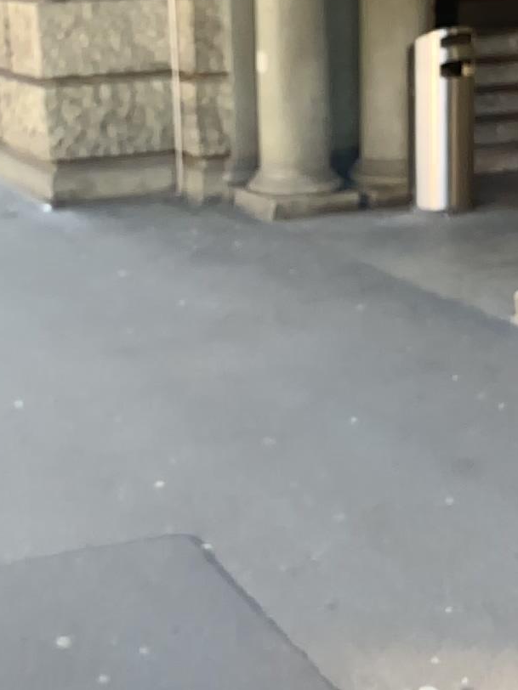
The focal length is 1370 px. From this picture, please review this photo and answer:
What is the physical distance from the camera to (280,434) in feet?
14.9

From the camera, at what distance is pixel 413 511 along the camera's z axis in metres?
3.95

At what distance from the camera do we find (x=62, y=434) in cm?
456

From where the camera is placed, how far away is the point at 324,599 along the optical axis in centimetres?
347
